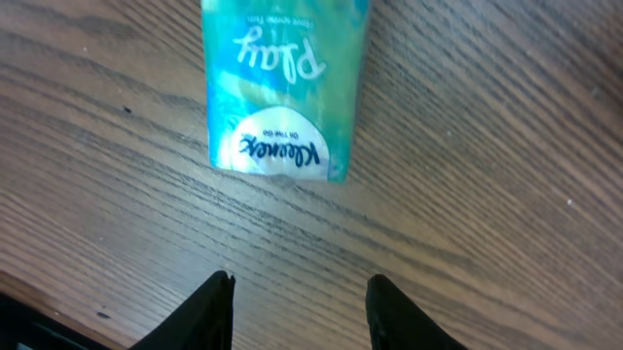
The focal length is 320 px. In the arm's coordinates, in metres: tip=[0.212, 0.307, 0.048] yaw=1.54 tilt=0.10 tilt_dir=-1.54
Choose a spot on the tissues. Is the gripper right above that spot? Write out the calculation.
Tissues: pixel (282, 87)
Where the gripper would land: (321, 198)
Error right in the picture ≈ -0.012 m
Error up in the picture ≈ 0.054 m
Picture right, in the arm's axes = (cos(yaw), sin(yaw)) = (cos(1.54), sin(1.54)) = (0.031, 1.000)
Picture up, in the arm's axes = (-sin(yaw), cos(yaw)) = (-1.000, 0.031)
Move = error right * picture right + error up * picture up = -0.012 * (0.031, 1.000) + 0.054 * (-1.000, 0.031) = (-0.054, -0.010) m
Goal = tip + move = (0.212, 0.307) + (-0.054, -0.010) = (0.158, 0.297) m
Length of the move = sqrt((-0.054)^2 + (-0.010)^2) = 0.055 m
Lined up (within 0.02 m)? 0.055 >= 0.02, so no
